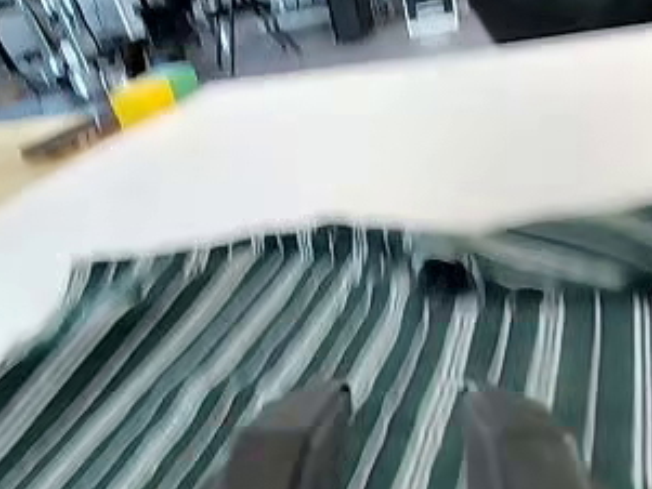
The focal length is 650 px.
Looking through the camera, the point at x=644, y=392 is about 21 cm away.
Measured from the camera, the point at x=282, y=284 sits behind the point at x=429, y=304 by 5 cm.
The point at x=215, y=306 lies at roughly 35 cm from the camera.
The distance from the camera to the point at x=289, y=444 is 7 cm.
